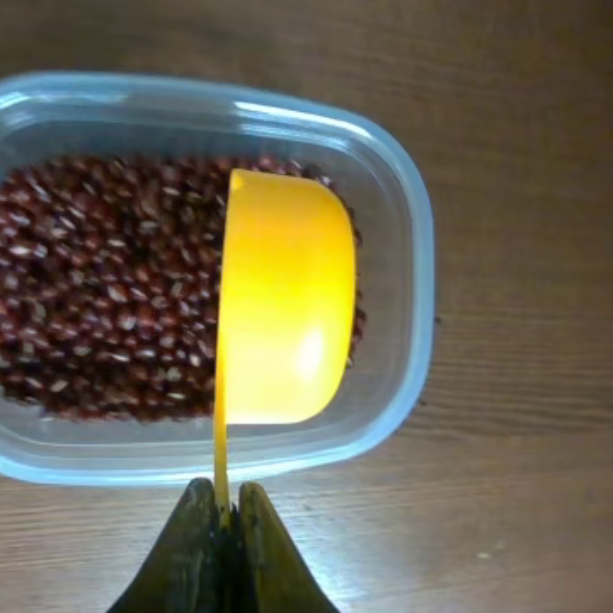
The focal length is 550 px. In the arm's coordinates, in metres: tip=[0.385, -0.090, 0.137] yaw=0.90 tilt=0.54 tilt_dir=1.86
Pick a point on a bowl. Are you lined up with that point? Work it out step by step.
Bowl: at (41, 116)
Going straight down, the gripper lands at: (138, 411)
Gap right in the picture ≈ -0.031 m
Gap up in the picture ≈ 0.089 m
Picture right, in the arm's axes = (cos(yaw), sin(yaw)) = (cos(0.90), sin(0.90)) = (0.622, 0.783)
Picture up, in the arm's axes = (-sin(yaw), cos(yaw)) = (-0.783, 0.622)
Move = gap right · picture right + gap up · picture up = -0.031 · (0.622, 0.783) + 0.089 · (-0.783, 0.622) = (-0.089, 0.031) m
Goal = tip + move = (0.385, -0.090) + (-0.089, 0.031) = (0.296, -0.059) m
Length of the move = √((-0.089)² + 0.031²) = 0.094 m
Lined up (within 0.02 m)? 0.094 ≥ 0.02, so no
